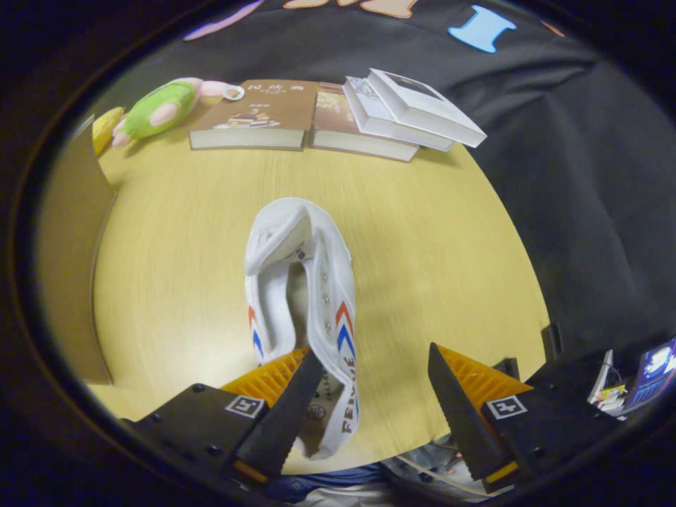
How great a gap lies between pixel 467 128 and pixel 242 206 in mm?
350

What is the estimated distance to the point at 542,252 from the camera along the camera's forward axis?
0.543m

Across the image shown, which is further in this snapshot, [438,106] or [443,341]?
[438,106]

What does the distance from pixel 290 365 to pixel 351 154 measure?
0.324m

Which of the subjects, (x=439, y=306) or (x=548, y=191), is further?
(x=548, y=191)

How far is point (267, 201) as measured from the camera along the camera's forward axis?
9.98 inches

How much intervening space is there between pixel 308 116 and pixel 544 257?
0.806 metres

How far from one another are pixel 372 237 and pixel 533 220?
688mm

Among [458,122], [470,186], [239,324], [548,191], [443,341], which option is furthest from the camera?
[548,191]

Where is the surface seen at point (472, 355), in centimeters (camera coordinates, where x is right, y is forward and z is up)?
(15.7, 21.9, -14.4)

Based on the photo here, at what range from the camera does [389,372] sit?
0.646ft

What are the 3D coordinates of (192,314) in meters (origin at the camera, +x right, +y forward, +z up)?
(-0.142, 0.181, -0.062)

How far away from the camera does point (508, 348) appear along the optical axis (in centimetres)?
23.1

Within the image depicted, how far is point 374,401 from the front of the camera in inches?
7.04

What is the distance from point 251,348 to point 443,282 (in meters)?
0.234

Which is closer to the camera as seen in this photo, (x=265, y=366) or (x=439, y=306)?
(x=265, y=366)

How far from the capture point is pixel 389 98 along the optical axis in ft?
0.932

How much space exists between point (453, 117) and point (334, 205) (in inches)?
10.03

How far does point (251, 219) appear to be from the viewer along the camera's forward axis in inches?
9.40

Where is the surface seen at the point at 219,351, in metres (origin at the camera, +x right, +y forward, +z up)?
(-0.114, 0.175, -0.098)

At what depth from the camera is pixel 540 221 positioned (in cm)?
54.2

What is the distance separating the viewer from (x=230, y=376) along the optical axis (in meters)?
0.167

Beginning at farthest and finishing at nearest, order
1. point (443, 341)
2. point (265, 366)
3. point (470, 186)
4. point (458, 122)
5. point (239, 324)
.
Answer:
point (470, 186), point (458, 122), point (443, 341), point (239, 324), point (265, 366)
